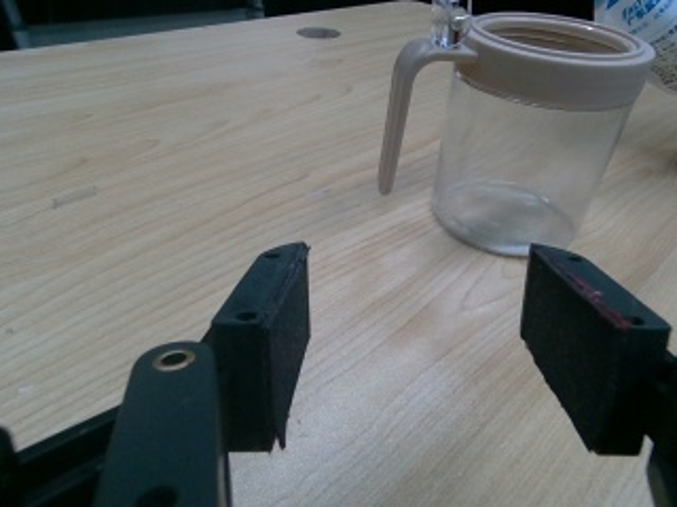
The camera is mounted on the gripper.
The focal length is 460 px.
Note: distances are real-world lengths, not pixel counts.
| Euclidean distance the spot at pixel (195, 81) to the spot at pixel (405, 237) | 25.7 cm |
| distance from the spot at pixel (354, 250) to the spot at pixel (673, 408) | 16.5 cm |
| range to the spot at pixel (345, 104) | 36.0 cm |
